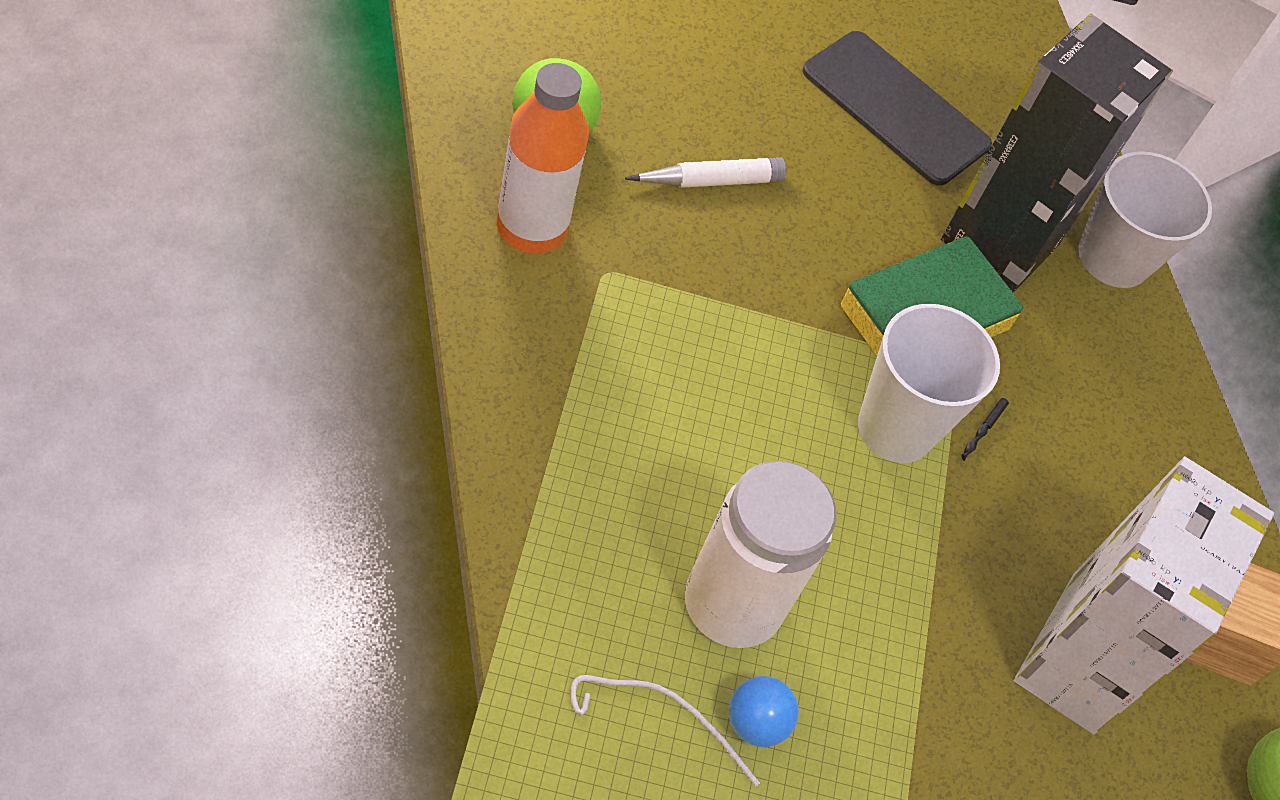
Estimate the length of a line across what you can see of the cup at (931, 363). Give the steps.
Actual size: about 11.1 cm
Opposite edges: (861, 434), (974, 321)
Size in pixels = sqrt((974 - 861)^2 + (434 - 321)^2) = 160 px
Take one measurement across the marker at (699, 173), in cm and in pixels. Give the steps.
Actual size: about 12.5 cm
Opposite edges: (625, 178), (785, 169)
Size in pixels = sqrt((785 - 625)^2 + (178 - 169)^2) = 160 px
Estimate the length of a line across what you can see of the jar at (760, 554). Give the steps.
Actual size: about 6.4 cm
Opposite edges: (713, 526), (806, 583)
Size in pixels = sqrt((806 - 713)^2 + (583 - 526)^2) = 109 px
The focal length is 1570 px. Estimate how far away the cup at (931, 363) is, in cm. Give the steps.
Distance = focal length * actual size / size in pixels = 1570 * 11.1 / 160 = 108.9 cm
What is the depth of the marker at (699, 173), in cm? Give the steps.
Distance = focal length * actual size / size in pixels = 1570 * 12.5 / 160 = 122.7 cm
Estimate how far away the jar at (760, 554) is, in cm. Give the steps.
Distance = focal length * actual size / size in pixels = 1570 * 6.4 / 109 = 92.2 cm
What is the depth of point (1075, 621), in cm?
94.5
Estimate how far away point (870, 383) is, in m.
1.07
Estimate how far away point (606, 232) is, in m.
1.17
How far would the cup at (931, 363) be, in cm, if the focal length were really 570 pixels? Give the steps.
Distance = focal length * actual size / size in pixels = 570 * 11.1 / 160 = 39.5 cm
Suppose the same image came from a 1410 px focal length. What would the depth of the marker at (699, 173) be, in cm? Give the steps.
Distance = focal length * actual size / size in pixels = 1410 * 12.5 / 160 = 110.2 cm
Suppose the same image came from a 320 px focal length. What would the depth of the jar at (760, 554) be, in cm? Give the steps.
Distance = focal length * actual size / size in pixels = 320 * 6.4 / 109 = 18.8 cm
